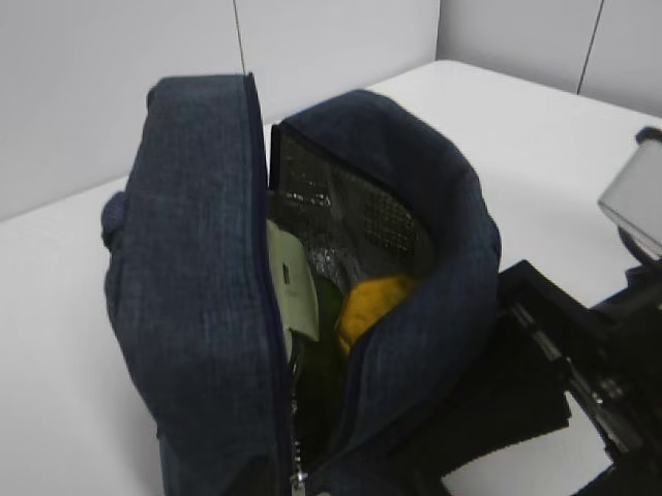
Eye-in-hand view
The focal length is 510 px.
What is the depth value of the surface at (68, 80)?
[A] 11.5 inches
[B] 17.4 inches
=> B
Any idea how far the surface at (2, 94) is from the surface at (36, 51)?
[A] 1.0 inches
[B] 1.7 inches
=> B
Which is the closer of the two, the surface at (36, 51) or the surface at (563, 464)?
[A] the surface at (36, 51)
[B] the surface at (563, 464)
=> B
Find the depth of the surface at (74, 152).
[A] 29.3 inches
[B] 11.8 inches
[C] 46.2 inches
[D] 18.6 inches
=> D
